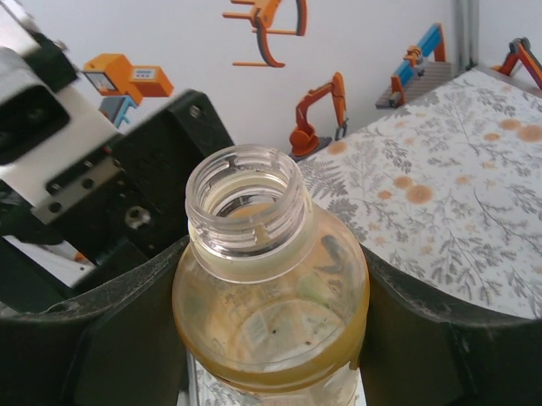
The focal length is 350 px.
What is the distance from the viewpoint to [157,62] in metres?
0.606

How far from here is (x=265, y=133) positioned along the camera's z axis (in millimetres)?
755

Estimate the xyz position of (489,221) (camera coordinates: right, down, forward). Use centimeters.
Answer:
(30.5, 2.5, 47.8)

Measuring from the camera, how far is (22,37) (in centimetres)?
15.8

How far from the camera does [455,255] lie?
46.6 centimetres

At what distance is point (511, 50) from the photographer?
0.652m

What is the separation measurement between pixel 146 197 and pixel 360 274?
0.133 meters

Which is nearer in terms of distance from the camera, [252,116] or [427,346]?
[427,346]

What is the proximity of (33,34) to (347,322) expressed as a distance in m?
0.183

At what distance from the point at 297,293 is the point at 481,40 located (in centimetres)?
83.5

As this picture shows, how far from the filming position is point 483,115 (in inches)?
24.23

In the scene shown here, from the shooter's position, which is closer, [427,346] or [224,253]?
[427,346]

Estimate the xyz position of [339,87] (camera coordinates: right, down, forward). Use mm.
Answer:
(146, -245, 735)

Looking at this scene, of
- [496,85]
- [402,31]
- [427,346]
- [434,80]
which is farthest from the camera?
[434,80]

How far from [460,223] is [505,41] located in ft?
1.370

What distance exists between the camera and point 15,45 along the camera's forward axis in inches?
6.17

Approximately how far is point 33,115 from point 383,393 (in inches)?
7.12

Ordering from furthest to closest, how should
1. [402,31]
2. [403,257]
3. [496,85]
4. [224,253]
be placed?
1. [402,31]
2. [496,85]
3. [403,257]
4. [224,253]

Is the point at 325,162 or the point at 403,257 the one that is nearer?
the point at 403,257

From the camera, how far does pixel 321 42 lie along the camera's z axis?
2.181 ft

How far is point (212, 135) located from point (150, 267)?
0.105 m

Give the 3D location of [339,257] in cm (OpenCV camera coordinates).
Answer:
(2.0, 1.6, 10.3)

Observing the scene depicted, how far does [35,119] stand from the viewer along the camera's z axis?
162 mm
